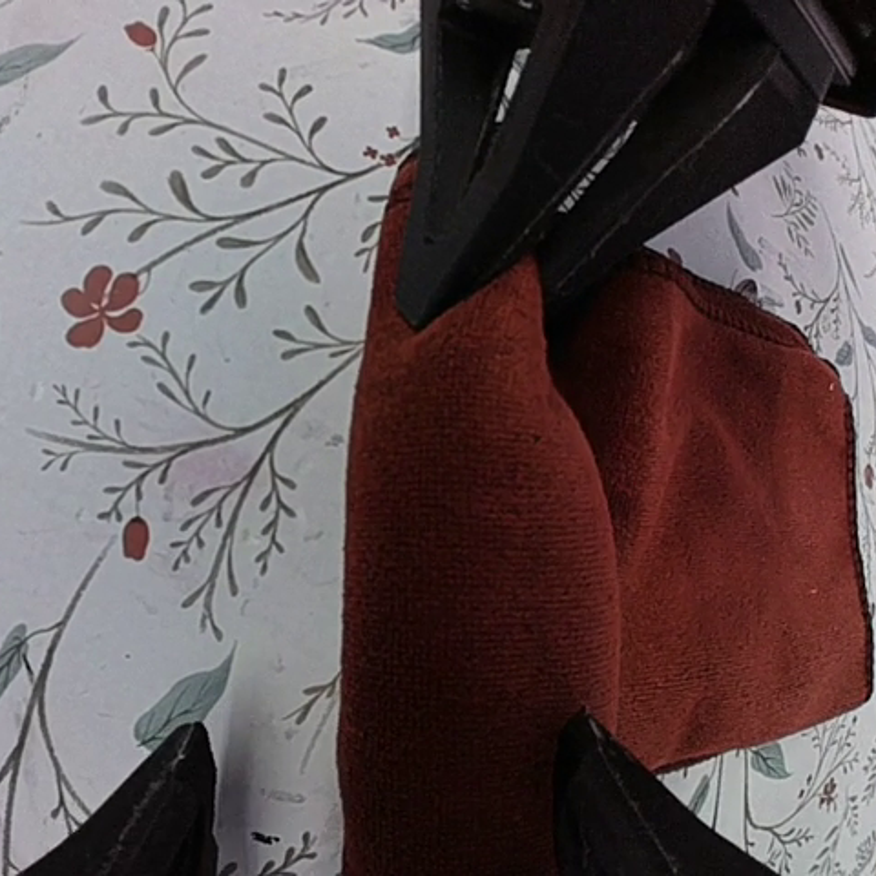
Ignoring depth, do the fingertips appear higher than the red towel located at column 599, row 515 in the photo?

No.

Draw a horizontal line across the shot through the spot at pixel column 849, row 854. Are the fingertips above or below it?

Above.

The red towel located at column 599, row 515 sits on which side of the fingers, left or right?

Right.

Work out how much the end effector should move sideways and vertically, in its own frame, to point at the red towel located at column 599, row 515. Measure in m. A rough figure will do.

0.04m to the right, 0.03m up.

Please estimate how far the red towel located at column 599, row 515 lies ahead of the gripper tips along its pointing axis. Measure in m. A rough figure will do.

0.02m.

